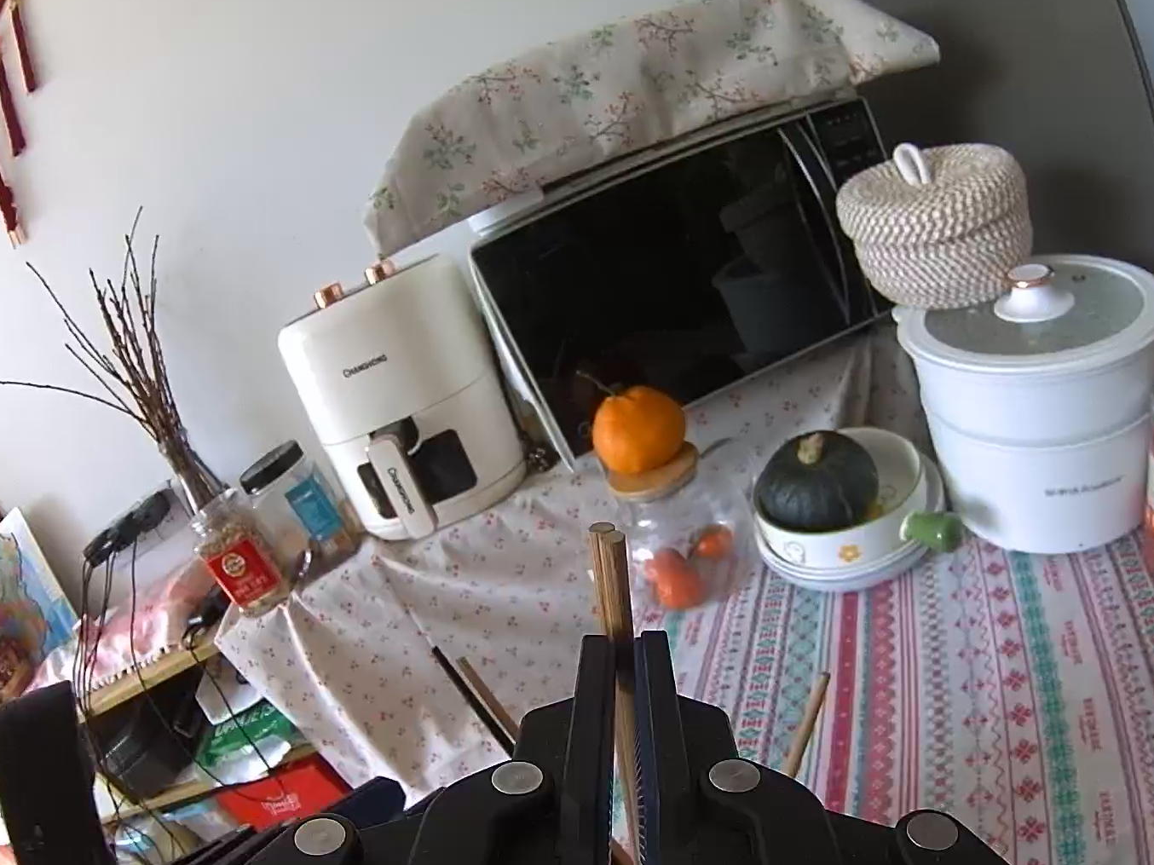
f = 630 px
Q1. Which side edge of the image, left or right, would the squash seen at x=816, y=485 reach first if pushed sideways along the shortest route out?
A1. right

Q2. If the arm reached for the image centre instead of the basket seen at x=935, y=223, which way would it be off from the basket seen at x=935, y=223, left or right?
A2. left

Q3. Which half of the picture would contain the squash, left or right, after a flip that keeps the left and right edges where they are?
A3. right

